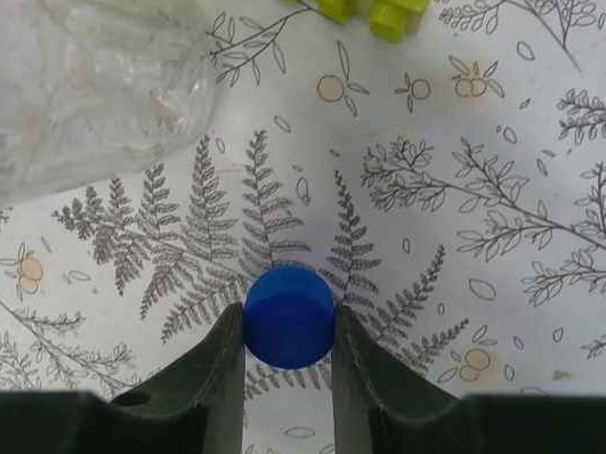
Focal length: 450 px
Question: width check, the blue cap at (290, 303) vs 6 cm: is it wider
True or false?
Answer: false

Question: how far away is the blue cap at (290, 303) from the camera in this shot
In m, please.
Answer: 0.129 m

